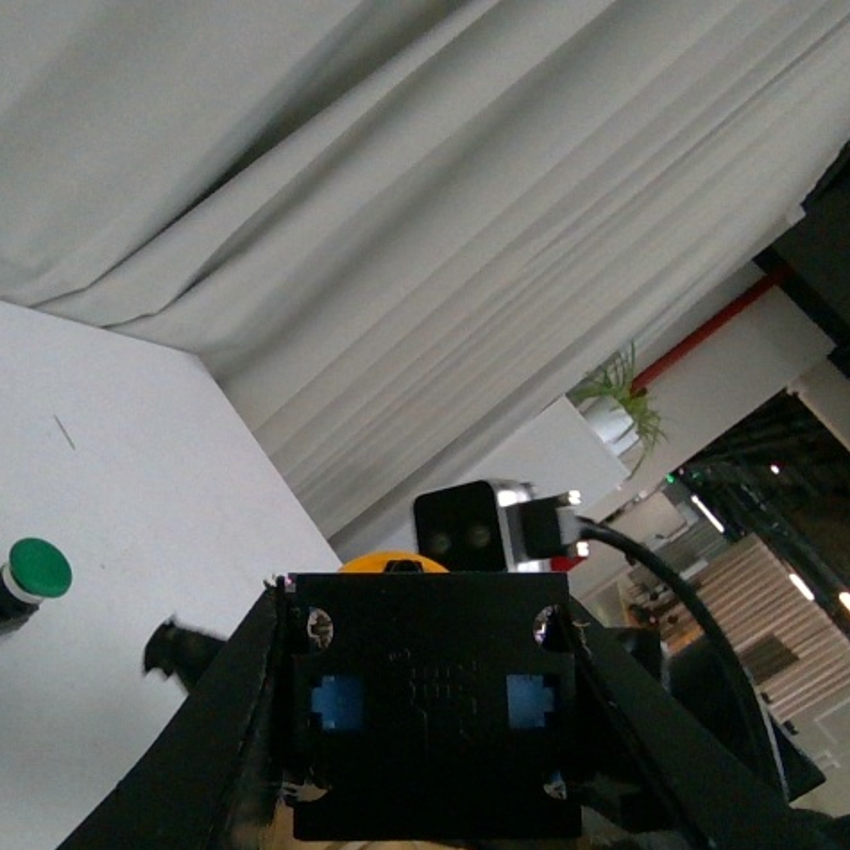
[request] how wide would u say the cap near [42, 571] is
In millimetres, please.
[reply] roughly 37 millimetres
